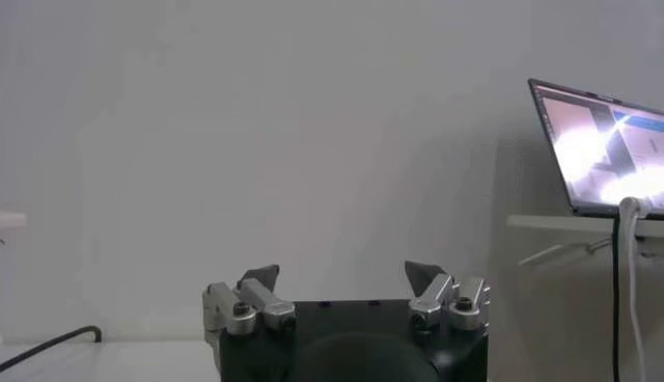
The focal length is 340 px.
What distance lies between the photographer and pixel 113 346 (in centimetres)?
45.4

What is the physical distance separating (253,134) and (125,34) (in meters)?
0.226

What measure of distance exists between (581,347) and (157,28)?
0.977 m

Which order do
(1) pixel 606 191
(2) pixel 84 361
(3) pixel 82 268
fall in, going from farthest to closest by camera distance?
1. (1) pixel 606 191
2. (3) pixel 82 268
3. (2) pixel 84 361

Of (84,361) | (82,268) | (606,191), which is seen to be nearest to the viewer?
(84,361)

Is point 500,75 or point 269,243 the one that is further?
point 500,75

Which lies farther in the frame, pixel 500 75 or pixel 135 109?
pixel 500 75

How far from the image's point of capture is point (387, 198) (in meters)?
0.603

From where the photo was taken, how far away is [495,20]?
0.674 metres

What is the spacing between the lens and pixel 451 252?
63.4cm

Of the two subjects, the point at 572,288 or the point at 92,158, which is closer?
the point at 92,158

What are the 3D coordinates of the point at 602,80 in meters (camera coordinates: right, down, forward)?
(0.598, -0.260, 0.755)

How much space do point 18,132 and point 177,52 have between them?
0.236m

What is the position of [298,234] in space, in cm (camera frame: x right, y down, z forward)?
(-5.9, 6.0, 55.7)

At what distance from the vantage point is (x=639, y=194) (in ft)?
1.946

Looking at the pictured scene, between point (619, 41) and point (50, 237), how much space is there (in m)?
1.159

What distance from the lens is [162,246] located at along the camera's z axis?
0.501 meters

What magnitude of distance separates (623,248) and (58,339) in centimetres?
66.5

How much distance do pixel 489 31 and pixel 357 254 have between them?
1.667 ft

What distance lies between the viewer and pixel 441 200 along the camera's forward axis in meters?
0.632

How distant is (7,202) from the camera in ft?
1.481

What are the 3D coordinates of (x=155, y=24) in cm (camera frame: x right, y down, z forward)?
(-26.3, -25.4, 49.8)

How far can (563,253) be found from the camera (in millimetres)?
495
